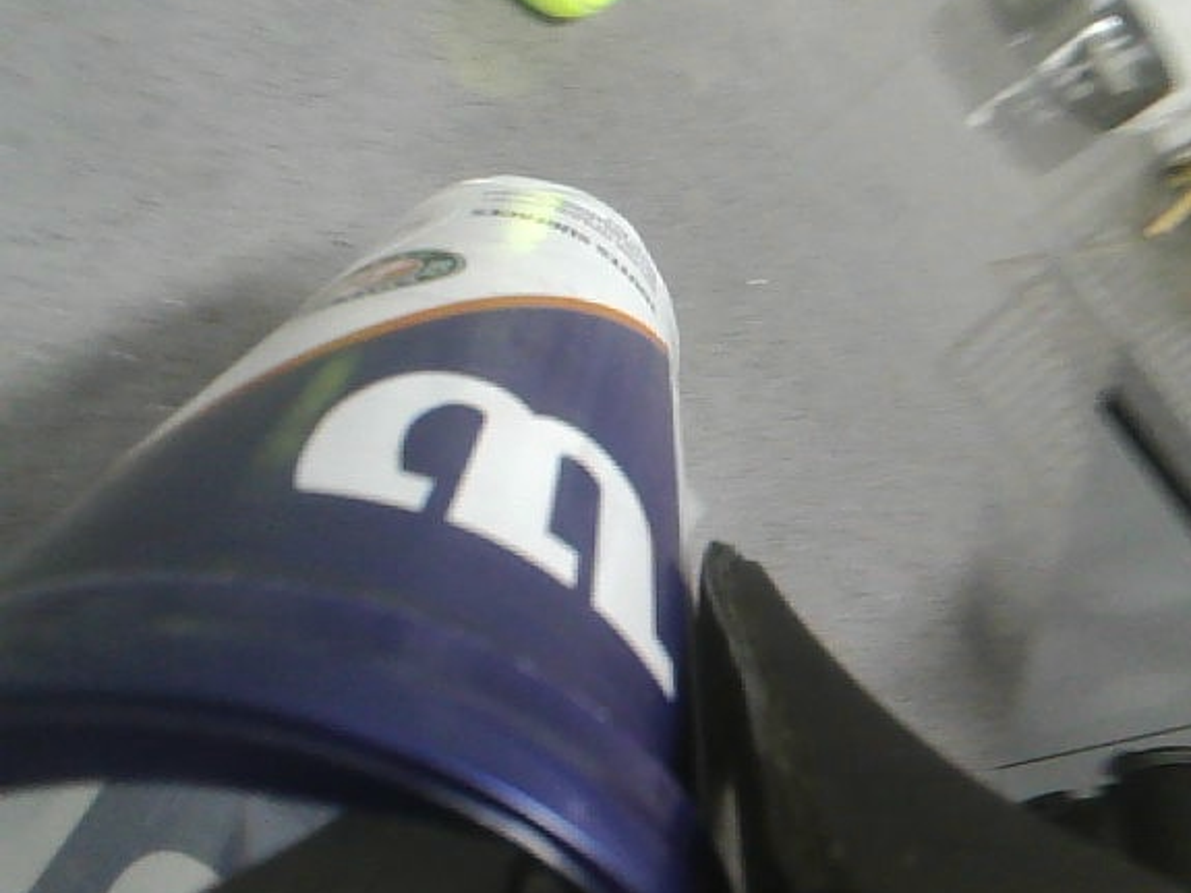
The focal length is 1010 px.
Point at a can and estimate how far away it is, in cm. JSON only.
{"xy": [384, 574], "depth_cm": 8.3}
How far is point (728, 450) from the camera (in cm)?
46.3
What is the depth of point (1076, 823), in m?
0.449
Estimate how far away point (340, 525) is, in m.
0.087
